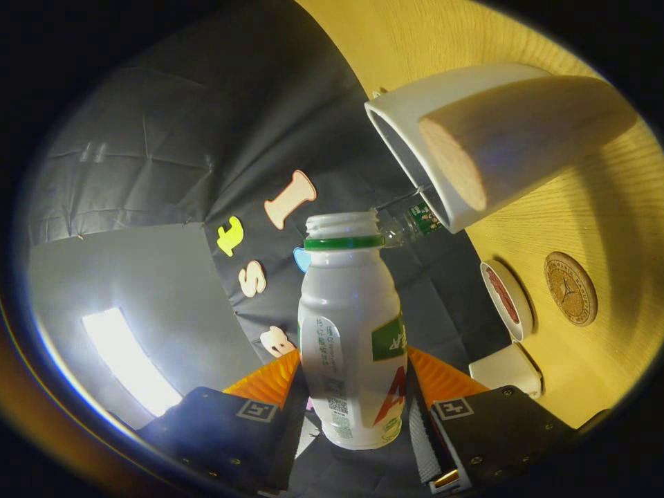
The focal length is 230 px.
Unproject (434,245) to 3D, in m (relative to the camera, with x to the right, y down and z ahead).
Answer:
(0.330, -0.016, 0.680)

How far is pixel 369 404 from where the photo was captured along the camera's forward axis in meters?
0.087

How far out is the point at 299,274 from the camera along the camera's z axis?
1007 mm

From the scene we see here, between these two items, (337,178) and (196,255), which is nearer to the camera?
(337,178)

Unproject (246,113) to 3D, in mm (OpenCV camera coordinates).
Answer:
(-353, -604, 691)

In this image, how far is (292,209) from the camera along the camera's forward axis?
100.8cm

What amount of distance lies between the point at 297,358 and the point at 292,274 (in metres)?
0.930

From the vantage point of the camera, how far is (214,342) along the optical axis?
4.150 feet

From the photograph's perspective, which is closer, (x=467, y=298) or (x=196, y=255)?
(x=467, y=298)

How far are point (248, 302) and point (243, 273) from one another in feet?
0.647

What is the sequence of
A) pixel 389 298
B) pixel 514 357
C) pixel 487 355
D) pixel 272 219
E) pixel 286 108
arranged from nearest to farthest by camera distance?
pixel 389 298 → pixel 514 357 → pixel 487 355 → pixel 286 108 → pixel 272 219

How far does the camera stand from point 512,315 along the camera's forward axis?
11.54 inches

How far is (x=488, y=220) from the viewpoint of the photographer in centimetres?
28.5

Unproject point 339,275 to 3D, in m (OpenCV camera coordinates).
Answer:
(0.003, 0.013, 0.095)

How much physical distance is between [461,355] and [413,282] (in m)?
0.362

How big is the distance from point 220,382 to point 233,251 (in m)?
1.020

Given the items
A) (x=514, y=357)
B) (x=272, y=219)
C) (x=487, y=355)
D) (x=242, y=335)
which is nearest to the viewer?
(x=514, y=357)

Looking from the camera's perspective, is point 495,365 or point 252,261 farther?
point 252,261

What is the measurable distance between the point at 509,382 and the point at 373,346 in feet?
1.459

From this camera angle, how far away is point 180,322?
1219 mm

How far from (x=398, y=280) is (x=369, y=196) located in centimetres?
36.1

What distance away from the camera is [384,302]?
94 mm

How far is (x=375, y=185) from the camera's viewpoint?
0.789 m
